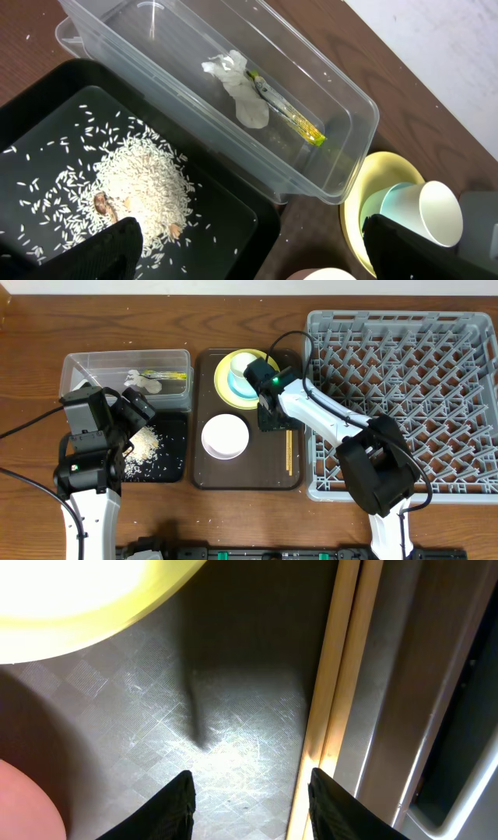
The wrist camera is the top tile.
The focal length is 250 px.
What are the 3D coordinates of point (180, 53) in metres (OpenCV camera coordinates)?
(-0.088, -0.109, 0.316)

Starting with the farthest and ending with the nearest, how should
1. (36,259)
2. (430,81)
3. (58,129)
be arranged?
(430,81) → (58,129) → (36,259)

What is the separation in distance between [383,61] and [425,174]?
21.9 cm

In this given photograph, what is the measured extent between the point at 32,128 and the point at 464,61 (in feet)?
2.062

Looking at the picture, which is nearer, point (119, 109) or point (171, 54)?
point (119, 109)

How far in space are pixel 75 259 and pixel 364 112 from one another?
291 millimetres

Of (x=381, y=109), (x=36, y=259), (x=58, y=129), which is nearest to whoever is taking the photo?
(x=36, y=259)

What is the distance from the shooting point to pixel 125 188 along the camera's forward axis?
0.257m

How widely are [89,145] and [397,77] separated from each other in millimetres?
509

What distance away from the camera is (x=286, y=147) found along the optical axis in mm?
335

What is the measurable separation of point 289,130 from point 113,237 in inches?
10.88

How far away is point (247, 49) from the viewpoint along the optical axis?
13.66 inches

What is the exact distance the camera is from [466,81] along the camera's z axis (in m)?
0.459

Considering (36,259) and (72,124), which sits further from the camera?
(72,124)

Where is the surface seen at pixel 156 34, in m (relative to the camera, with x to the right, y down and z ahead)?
(-0.116, -0.132, 0.309)

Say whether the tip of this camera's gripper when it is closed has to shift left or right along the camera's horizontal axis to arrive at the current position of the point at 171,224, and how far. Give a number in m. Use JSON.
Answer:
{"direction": "left", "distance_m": 0.083}

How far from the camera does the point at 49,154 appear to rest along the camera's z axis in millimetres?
241

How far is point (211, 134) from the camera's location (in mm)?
256

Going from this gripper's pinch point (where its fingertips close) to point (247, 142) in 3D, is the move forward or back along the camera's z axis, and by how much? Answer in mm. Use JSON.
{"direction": "forward", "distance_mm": 126}

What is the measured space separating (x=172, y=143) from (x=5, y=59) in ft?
0.578

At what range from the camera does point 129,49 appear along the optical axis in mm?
191

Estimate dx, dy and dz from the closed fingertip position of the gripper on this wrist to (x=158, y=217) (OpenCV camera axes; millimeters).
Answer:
(-95, 46, 167)

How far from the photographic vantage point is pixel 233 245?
28.9 centimetres

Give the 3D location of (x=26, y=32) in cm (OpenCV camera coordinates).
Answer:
(-22.9, -11.1, 25.6)

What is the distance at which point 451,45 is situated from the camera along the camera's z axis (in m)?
0.428

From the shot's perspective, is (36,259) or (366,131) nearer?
(36,259)

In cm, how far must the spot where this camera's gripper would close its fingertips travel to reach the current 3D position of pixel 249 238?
21.9
